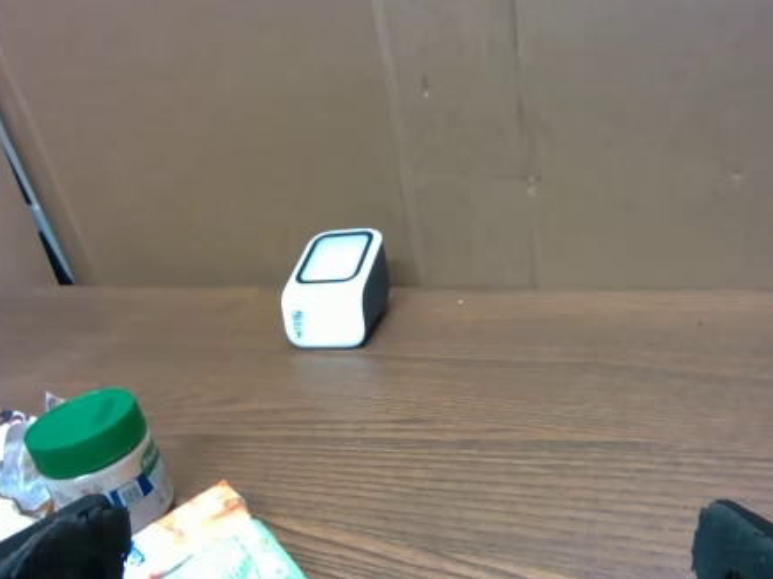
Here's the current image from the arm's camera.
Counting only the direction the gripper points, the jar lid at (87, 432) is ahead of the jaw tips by 21.0 cm.
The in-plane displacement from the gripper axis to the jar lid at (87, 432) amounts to 20.4 cm left and 13.5 cm down.
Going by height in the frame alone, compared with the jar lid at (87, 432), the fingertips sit lower.
